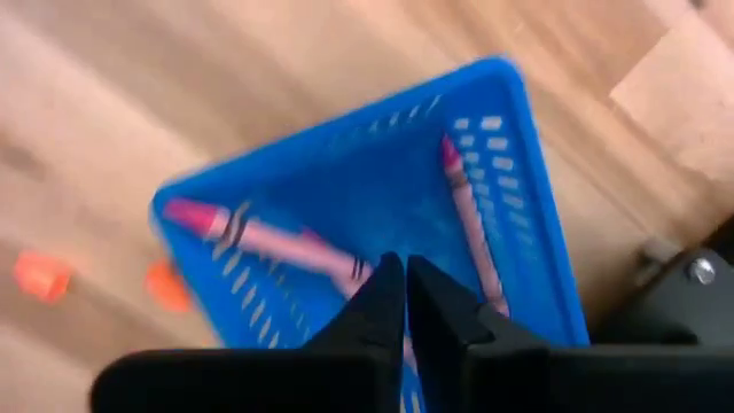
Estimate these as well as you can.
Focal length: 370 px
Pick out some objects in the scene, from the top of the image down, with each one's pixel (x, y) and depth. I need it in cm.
blue plastic basket: [371, 181], 16.4 cm
pink crayon: [463, 199], 16.0 cm
pink crayon: [348, 273], 16.6 cm
orange block: [46, 278], 17.4 cm
orange block: [165, 286], 17.6 cm

